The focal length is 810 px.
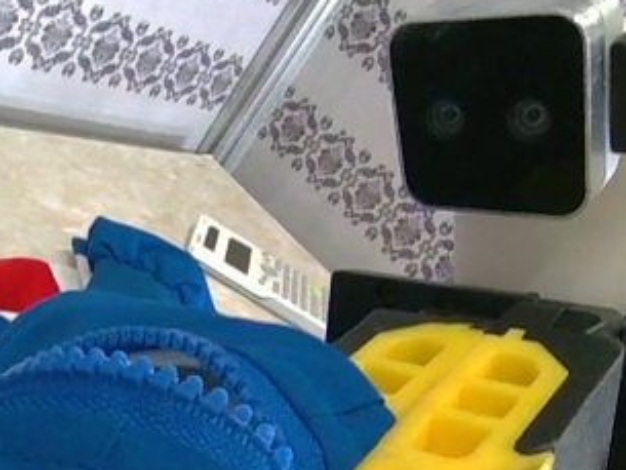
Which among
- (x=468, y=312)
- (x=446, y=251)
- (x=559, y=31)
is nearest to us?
(x=559, y=31)

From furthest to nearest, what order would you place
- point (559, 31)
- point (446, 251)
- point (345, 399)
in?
point (446, 251)
point (559, 31)
point (345, 399)

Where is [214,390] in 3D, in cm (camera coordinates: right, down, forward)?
(-1.2, 1.9, 9.6)

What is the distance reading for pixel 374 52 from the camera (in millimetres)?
874

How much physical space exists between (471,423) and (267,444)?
50 mm

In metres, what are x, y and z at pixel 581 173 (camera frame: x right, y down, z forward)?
(0.053, -0.012, 0.166)

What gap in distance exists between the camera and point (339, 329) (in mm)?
198

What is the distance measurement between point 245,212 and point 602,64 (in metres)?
0.68

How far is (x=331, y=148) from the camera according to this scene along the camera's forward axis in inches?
35.26

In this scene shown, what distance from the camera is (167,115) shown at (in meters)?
0.87

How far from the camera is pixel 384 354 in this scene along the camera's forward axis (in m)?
0.16

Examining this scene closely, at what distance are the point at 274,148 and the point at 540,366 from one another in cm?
80.0

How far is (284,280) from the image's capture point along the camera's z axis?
2.303 feet

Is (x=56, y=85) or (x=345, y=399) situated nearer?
(x=345, y=399)

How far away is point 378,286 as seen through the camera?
19.7 cm

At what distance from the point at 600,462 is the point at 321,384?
5.5 centimetres

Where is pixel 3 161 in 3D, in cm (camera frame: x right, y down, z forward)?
(-23.2, -5.5, 59.9)

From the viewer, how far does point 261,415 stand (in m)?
0.10

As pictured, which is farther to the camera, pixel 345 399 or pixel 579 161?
pixel 579 161

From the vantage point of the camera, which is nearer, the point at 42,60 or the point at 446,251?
the point at 42,60

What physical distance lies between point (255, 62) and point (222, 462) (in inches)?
33.60

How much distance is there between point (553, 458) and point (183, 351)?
0.06 meters

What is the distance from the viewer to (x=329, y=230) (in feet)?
2.92
